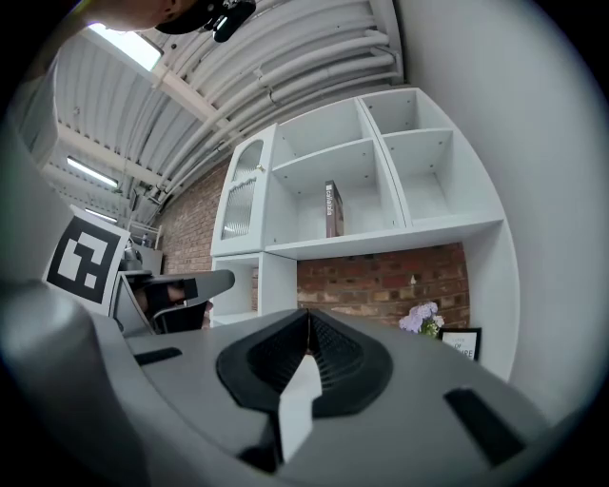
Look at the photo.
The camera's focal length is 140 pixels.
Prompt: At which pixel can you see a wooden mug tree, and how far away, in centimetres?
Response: no wooden mug tree visible

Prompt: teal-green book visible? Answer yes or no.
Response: no

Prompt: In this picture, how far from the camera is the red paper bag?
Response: no red paper bag visible

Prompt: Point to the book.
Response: <332, 208>

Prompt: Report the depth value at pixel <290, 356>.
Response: about 8.4 centimeters

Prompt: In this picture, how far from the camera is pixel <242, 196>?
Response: about 54.9 centimeters

